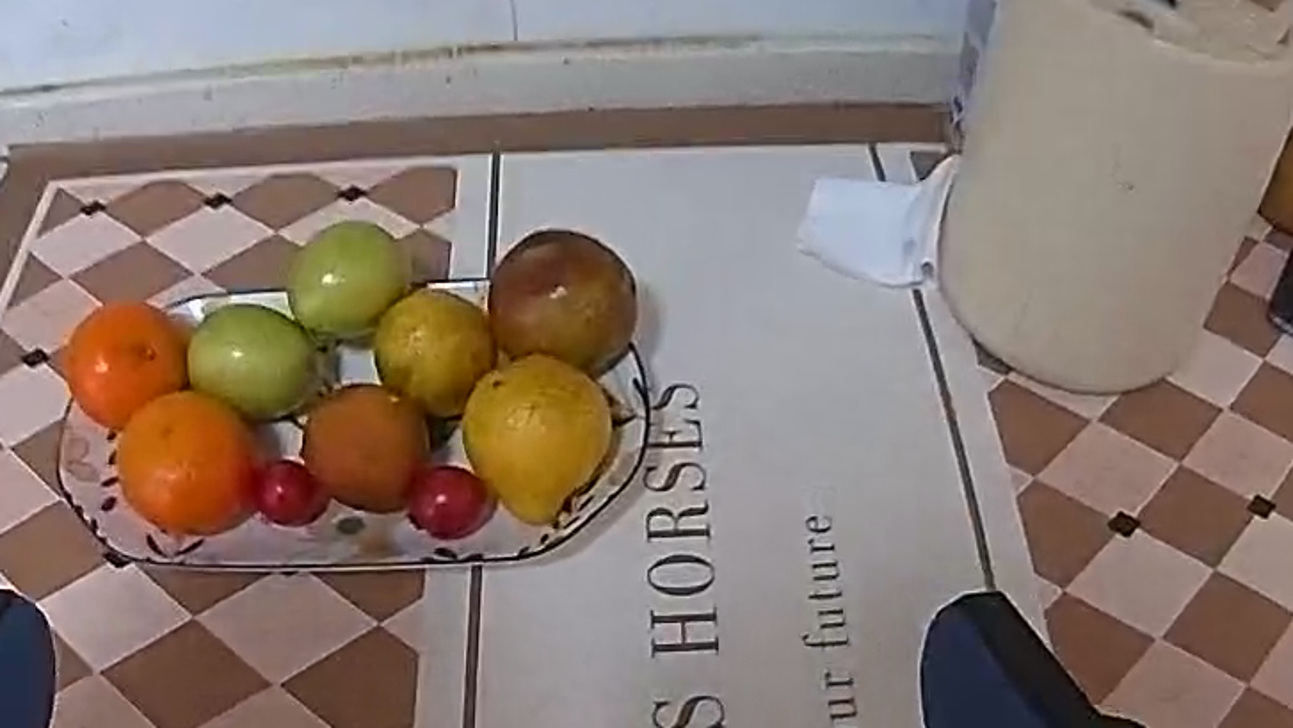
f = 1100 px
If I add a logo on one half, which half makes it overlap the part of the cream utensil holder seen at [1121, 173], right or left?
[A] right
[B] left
A
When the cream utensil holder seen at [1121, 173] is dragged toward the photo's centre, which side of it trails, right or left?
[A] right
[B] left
A
